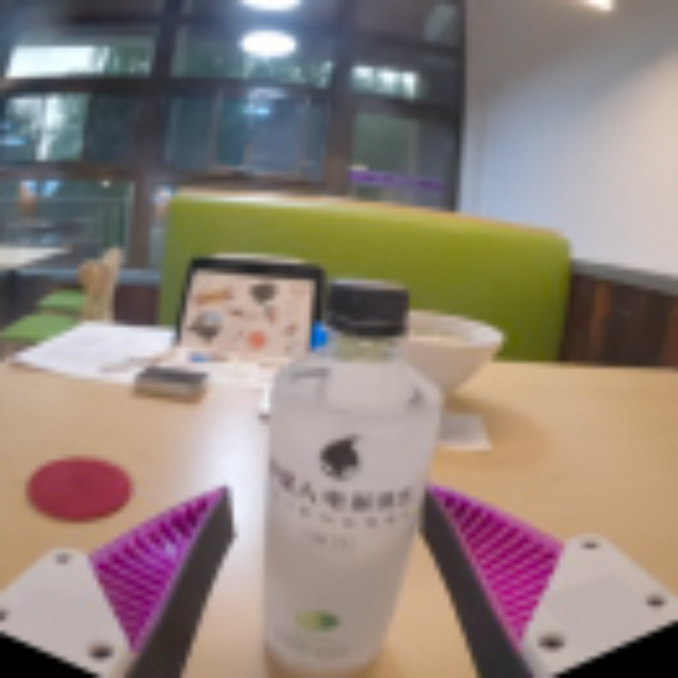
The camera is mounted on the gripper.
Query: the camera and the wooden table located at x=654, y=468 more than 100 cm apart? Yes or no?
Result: No.
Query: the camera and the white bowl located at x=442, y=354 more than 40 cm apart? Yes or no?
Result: Yes.
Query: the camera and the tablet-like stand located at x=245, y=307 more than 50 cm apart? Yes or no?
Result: Yes.
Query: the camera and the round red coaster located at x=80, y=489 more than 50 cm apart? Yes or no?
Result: No.
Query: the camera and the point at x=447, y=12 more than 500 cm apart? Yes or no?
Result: No.
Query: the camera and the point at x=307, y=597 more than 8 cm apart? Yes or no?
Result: Yes.
